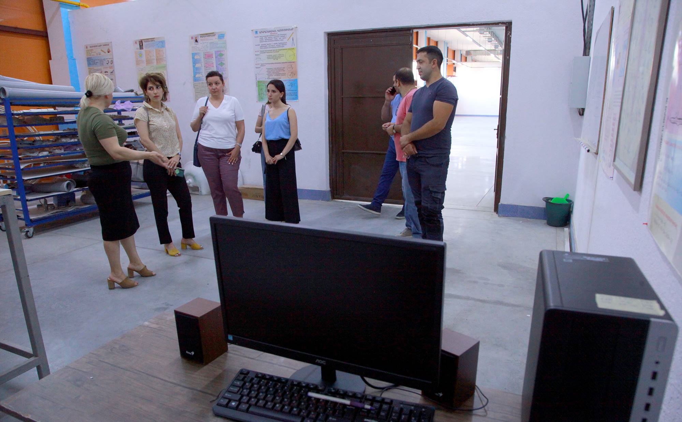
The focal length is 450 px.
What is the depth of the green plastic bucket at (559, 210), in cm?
421.5
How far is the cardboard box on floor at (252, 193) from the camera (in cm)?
574.2
